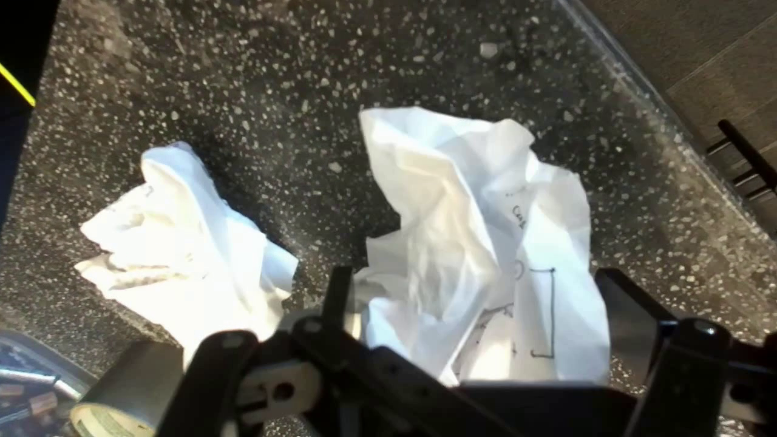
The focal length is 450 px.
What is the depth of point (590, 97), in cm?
14.0
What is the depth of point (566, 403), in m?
0.09
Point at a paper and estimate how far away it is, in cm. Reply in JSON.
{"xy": [192, 269], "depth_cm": 18.0}
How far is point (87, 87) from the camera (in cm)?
19.0
